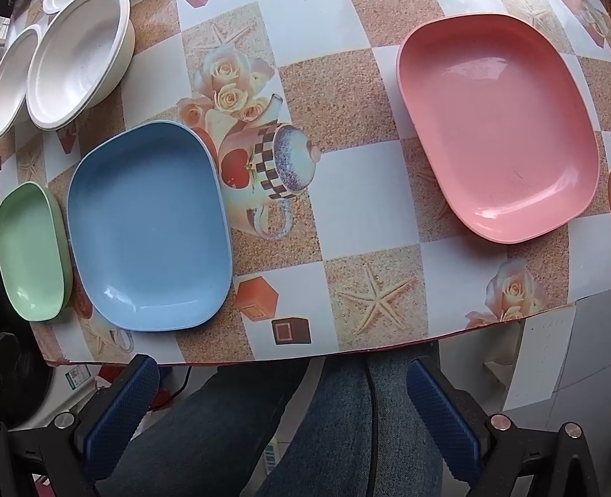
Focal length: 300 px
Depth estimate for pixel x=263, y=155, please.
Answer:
Close to 192 mm.
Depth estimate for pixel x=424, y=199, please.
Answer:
Close to 181 mm.
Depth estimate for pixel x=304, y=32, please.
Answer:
Close to 170 mm.
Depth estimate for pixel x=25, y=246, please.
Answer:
Close to 241 mm.
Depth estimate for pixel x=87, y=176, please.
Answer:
Close to 190 mm.
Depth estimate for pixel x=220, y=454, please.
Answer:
Close to 270 mm.
